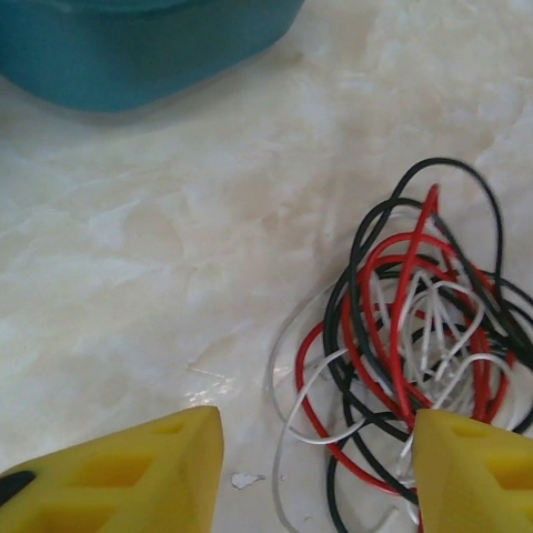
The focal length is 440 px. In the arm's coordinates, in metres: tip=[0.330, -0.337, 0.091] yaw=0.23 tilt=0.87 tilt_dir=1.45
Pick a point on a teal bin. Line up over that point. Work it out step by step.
Teal bin: at (83, 54)
Spot straight below the gripper: (239, 429)
Gap right in the image ≈ -0.066 m
Gap up in the image ≈ 0.105 m
Image right, in the arm's axes = (cos(yaw), sin(yaw)) = (cos(0.23), sin(0.23)) = (0.974, 0.228)
Image up, in the arm's axes = (-sin(yaw), cos(yaw)) = (-0.228, 0.974)
Move = gap right × image right + gap up × image up = -0.066 × (0.974, 0.228) + 0.105 × (-0.228, 0.974) = (-0.088, 0.087) m
New position = tip + move = (0.330, -0.337) + (-0.088, 0.087) = (0.242, -0.250) m
Length of the move = √((-0.088)² + 0.087²) = 0.124 m
Lined up before moving (within 0.02 m)? 0.124 ≥ 0.02, so no
